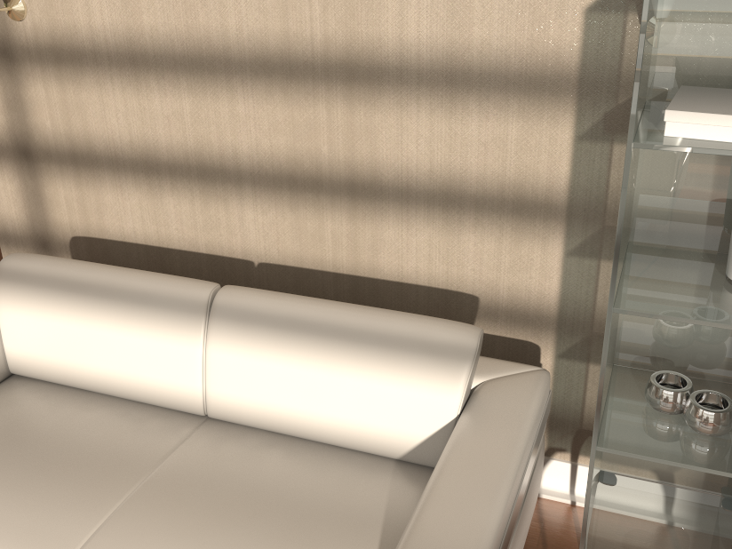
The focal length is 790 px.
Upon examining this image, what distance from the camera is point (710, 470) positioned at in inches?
60.6

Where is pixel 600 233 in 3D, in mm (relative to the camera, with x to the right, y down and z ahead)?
(622, -110, 2076)

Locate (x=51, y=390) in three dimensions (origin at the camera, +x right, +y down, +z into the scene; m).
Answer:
(-0.92, 0.34, 2.32)

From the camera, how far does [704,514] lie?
1.88 meters

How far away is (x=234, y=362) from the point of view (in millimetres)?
2084

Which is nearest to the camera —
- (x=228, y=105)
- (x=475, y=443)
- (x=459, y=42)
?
(x=475, y=443)

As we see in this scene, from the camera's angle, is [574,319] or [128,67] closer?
[574,319]

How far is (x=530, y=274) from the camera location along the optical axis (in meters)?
2.20

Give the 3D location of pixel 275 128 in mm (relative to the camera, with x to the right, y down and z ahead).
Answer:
(-264, -429, 2315)

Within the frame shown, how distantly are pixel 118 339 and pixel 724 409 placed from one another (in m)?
1.55

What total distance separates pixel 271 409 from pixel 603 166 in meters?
1.07

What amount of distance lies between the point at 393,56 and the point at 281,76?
347 millimetres

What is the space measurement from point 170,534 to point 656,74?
1.44 m

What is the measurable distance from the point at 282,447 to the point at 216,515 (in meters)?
0.28

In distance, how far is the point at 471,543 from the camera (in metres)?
1.47

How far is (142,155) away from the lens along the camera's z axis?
8.31 feet

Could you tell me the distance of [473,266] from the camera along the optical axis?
7.40ft

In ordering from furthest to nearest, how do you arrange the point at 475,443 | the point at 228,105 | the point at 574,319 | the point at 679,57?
1. the point at 228,105
2. the point at 574,319
3. the point at 475,443
4. the point at 679,57

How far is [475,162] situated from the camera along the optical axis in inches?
83.8

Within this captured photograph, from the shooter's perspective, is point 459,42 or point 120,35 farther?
point 120,35

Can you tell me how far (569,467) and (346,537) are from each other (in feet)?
3.05

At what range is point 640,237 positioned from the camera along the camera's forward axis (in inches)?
69.3
